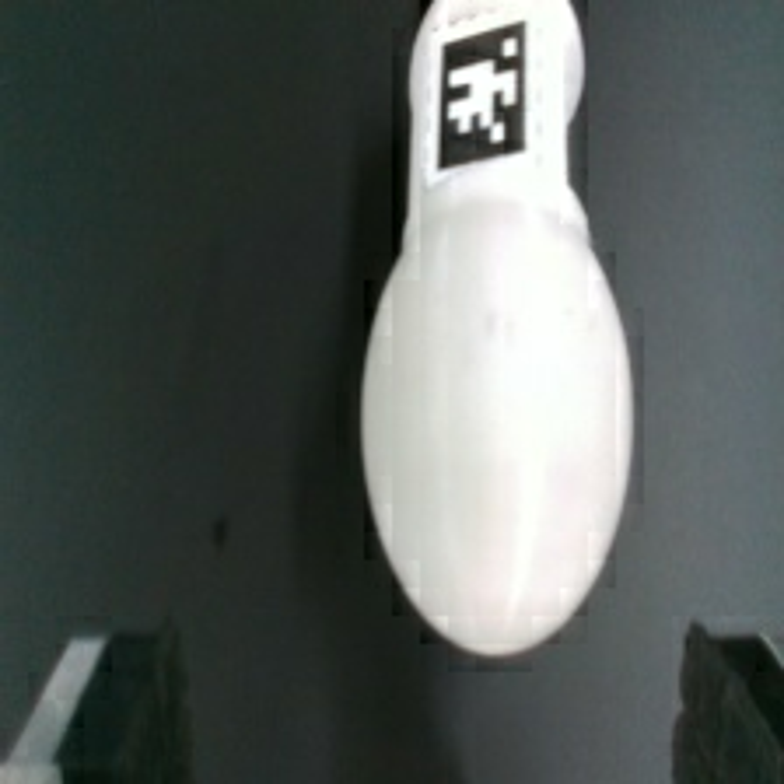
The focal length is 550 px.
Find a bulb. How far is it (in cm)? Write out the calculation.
Position in the image: (502, 421)
Edges: (372, 329), (621, 329)
Span in the image = 621 - 372 = 249 px
Real span ≈ 5.3 cm
Distance = focal length · real span / span in the image = 550 · 5.3 / 249 = 11.7 cm
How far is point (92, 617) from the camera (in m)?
0.152
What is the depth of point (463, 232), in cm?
11.6
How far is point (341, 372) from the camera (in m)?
0.161
